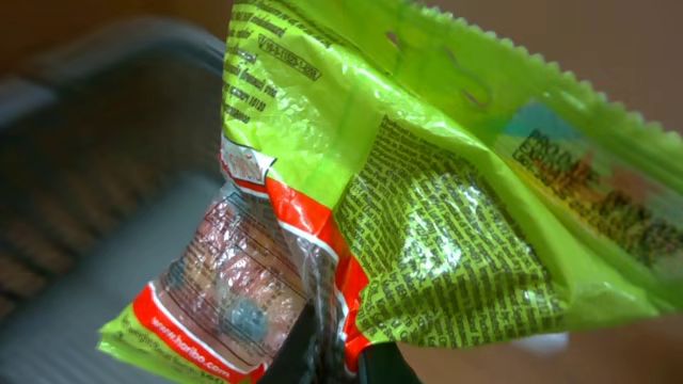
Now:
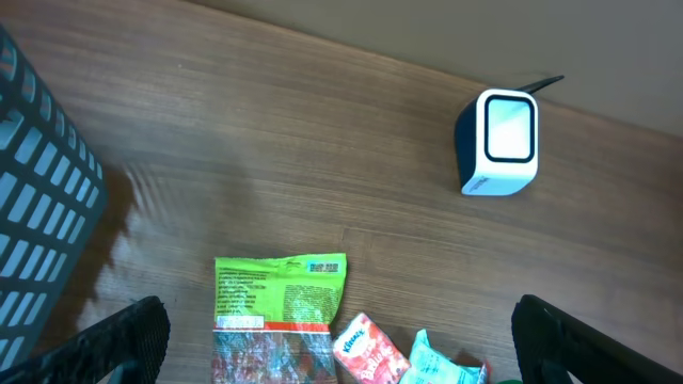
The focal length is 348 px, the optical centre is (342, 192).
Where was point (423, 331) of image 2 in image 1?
out of view
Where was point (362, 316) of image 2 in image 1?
out of view
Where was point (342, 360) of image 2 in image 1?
out of view
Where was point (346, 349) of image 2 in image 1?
out of view
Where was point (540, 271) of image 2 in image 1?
out of view
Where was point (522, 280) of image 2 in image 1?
out of view
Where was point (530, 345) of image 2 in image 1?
on the gripper
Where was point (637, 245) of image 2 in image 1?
out of view
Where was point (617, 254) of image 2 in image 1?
out of view
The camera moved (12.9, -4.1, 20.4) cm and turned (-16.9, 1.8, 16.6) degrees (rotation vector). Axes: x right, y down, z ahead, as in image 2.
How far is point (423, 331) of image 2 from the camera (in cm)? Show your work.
Match in image 1: out of view, so can't triangulate
Depth ≈ 38.8 cm
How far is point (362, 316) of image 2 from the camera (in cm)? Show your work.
Match in image 1: out of view, so can't triangulate
Depth ≈ 37.1 cm
